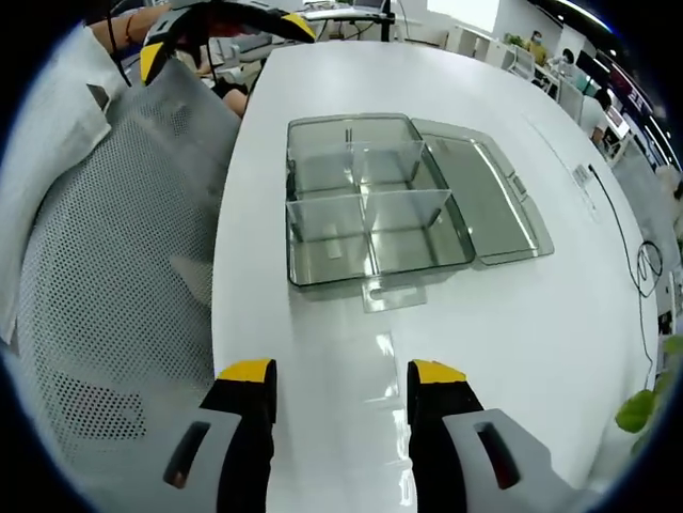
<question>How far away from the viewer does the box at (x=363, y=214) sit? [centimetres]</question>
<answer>16.2</answer>
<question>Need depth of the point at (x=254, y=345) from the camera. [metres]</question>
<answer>0.152</answer>
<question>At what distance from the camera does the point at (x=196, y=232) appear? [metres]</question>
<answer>0.192</answer>
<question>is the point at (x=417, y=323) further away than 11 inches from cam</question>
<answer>No.</answer>
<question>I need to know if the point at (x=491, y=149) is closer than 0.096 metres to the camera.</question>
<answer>No.</answer>
